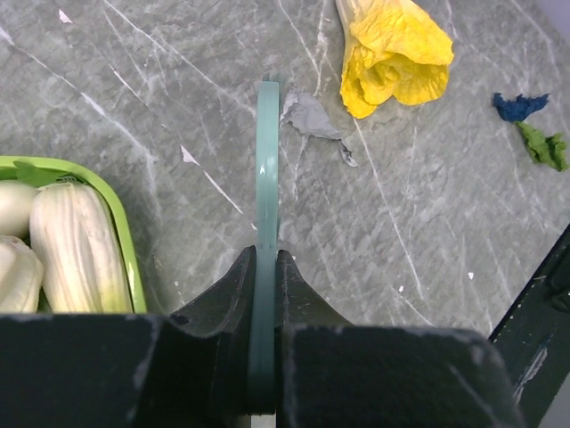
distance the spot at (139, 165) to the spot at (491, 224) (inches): 17.9
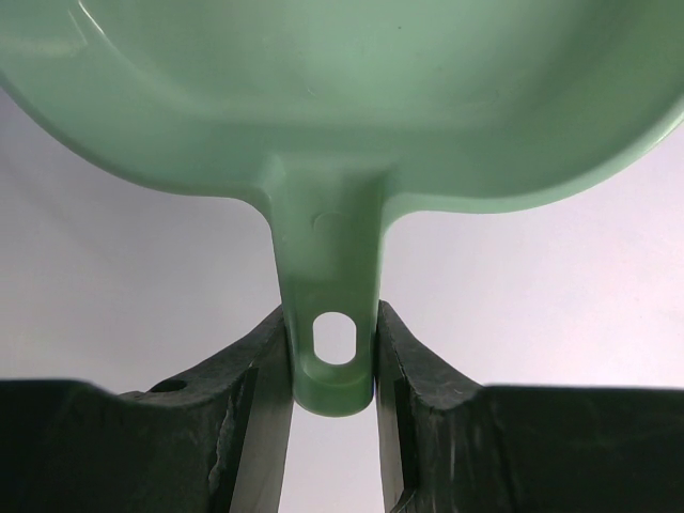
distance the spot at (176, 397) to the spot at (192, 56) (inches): 3.1
